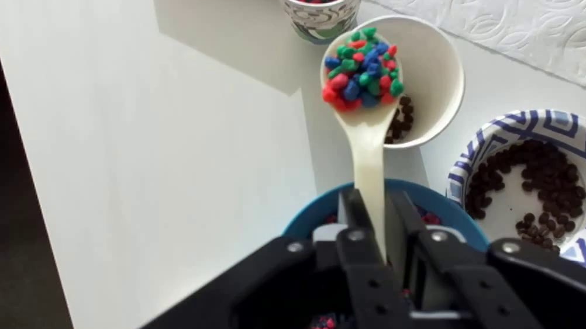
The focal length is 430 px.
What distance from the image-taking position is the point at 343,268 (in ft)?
0.345

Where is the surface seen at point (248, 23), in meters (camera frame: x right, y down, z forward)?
(-0.042, -0.135, 0.412)

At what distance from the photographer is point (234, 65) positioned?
41.0 cm

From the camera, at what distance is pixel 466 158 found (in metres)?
0.349

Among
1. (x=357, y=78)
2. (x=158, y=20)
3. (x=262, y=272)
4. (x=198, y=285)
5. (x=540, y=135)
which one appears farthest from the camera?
(x=158, y=20)

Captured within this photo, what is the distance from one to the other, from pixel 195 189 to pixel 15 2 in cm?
27.1

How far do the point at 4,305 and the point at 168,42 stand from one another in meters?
1.177

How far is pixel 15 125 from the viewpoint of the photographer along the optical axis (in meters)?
1.244

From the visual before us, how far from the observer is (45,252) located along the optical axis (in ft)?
3.960

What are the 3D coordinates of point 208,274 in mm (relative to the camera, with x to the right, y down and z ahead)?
(-79, 102, 397)

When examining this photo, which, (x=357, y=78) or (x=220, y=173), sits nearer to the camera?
(x=357, y=78)

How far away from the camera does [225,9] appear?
1.363 feet

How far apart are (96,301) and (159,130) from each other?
6.86 inches

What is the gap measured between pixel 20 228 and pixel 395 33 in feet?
4.212

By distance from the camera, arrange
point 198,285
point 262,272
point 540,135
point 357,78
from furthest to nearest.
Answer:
point 198,285 → point 540,135 → point 357,78 → point 262,272

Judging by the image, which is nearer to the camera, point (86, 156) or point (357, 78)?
point (357, 78)

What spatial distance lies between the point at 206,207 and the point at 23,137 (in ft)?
0.664

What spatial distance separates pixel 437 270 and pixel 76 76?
421mm

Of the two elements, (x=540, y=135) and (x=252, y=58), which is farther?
(x=252, y=58)

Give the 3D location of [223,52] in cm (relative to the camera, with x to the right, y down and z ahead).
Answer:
(-6.7, -10.7, 41.3)

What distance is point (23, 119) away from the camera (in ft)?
1.416

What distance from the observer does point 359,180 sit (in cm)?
18.0

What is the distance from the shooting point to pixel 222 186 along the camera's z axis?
403mm
